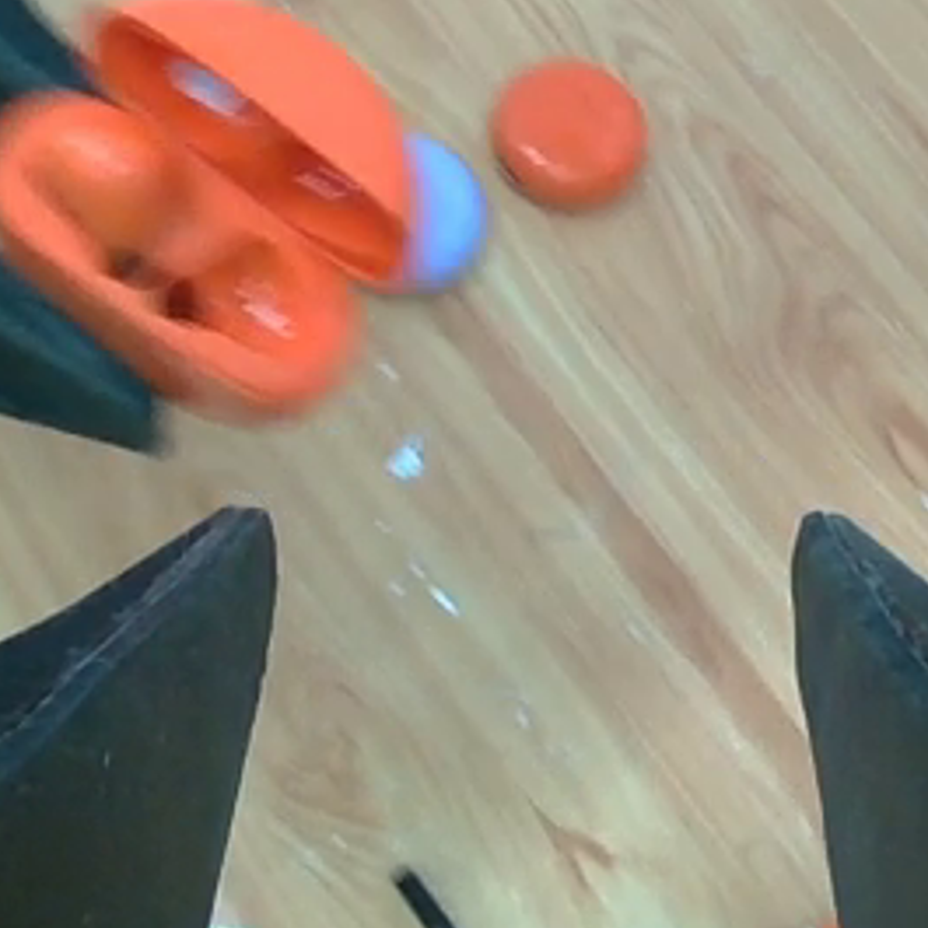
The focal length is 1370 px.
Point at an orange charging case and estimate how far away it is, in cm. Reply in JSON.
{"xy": [197, 211], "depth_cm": 16.2}
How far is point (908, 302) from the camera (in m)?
0.45
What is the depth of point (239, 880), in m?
0.34
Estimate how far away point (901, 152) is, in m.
0.47
